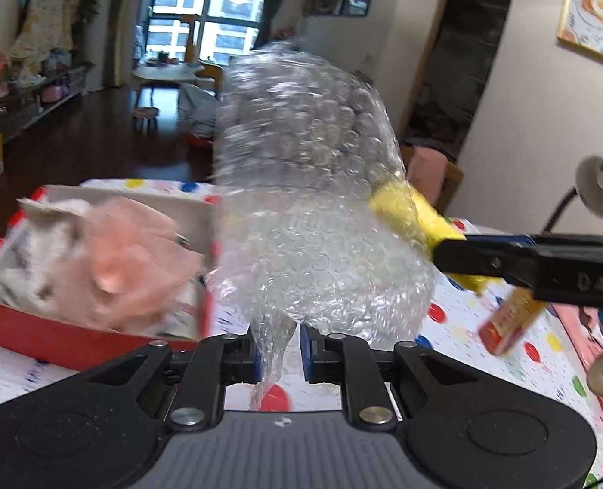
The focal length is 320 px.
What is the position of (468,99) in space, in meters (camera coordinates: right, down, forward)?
(1.822, -1.551, 2.901)

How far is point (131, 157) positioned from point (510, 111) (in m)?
2.40

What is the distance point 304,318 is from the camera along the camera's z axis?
11.6 centimetres

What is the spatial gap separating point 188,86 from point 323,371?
2.60 metres

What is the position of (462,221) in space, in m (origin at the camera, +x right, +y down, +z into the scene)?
(0.439, -0.062, 0.803)

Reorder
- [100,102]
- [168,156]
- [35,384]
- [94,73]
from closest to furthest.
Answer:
[35,384] < [168,156] < [100,102] < [94,73]

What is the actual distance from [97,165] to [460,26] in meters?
3.89

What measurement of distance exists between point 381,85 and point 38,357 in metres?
2.23

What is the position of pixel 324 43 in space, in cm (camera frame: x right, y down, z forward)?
(25.8, -200.5, 277.0)

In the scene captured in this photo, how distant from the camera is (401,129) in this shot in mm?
2162

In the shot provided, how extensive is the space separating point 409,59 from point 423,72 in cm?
14.5

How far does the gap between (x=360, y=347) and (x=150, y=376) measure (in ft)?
0.19

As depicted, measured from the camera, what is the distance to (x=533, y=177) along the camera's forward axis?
87.6 cm

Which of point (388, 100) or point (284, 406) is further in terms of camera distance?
point (388, 100)

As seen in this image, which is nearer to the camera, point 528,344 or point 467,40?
point 528,344

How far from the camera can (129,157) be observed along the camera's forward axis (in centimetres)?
213.7

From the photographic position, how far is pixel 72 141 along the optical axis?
7.184 feet

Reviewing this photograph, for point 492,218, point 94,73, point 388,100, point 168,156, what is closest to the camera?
point 492,218

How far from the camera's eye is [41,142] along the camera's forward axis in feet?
6.78

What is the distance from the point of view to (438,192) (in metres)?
1.22

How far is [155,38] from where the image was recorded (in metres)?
3.79

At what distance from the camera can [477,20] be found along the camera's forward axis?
7.848 feet
